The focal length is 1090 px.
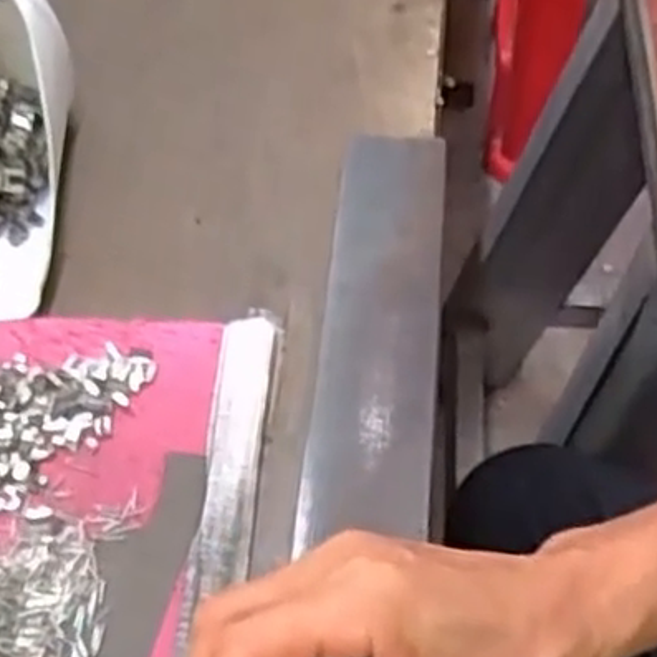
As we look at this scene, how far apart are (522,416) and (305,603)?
0.977m

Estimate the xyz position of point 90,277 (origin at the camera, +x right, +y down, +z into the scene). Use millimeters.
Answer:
(-109, -23, 494)

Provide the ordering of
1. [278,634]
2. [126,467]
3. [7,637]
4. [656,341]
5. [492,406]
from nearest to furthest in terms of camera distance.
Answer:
[278,634] → [7,637] → [126,467] → [656,341] → [492,406]

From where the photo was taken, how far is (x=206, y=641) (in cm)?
33.1

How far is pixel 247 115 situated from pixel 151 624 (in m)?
0.282

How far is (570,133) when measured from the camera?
0.886 meters

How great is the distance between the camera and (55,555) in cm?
40.3

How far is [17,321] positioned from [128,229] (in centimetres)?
7.6

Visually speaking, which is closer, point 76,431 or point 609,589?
point 609,589

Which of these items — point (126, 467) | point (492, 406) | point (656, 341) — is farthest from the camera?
point (492, 406)

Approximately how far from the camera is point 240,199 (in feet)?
1.723

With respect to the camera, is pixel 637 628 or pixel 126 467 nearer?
pixel 637 628

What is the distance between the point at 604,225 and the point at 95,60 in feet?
1.800

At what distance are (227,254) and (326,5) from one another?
7.56 inches

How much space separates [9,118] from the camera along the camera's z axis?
1.727ft

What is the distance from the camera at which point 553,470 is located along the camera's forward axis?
71.9 centimetres

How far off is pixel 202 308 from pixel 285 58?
0.179m

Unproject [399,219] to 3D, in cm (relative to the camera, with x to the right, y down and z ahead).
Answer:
(3.3, -5.0, 50.0)

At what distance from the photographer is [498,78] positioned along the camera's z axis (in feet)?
4.876

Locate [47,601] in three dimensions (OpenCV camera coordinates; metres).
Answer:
(-0.101, 0.098, 0.392)

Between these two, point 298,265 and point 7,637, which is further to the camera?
point 298,265

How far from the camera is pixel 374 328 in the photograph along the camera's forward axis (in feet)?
1.530

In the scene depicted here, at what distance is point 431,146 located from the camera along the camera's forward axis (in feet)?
1.715
